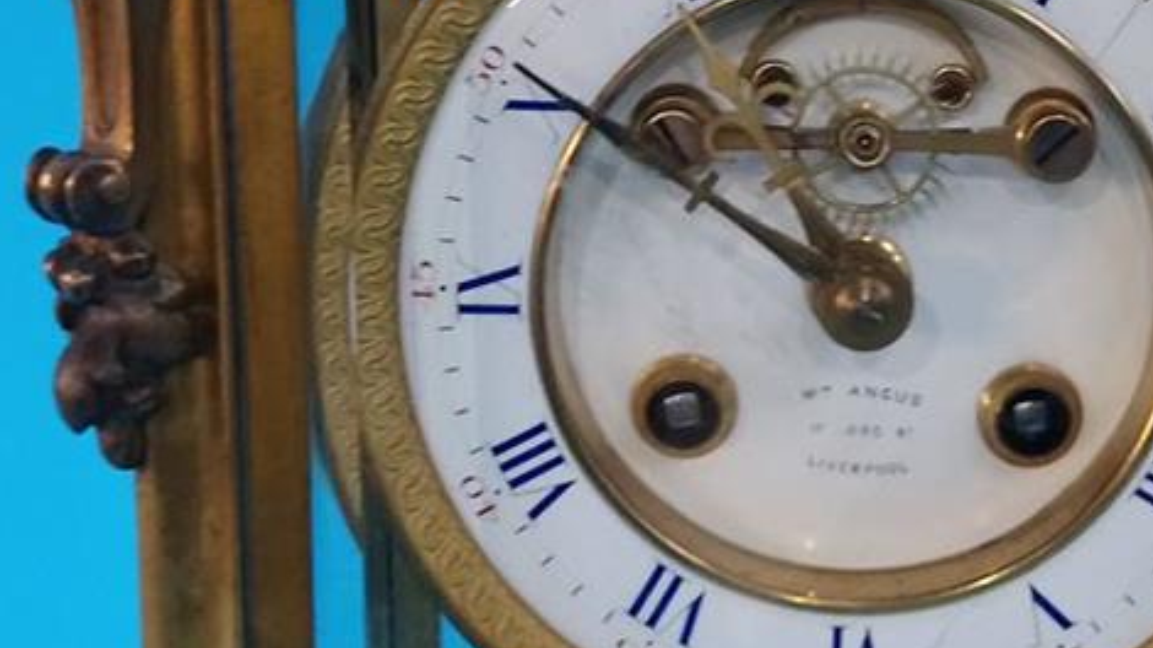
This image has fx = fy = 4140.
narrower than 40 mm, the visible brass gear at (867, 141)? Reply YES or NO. YES
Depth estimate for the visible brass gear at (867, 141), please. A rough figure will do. I'd say 486 mm.
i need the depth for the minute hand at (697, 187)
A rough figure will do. I'd say 487 mm.
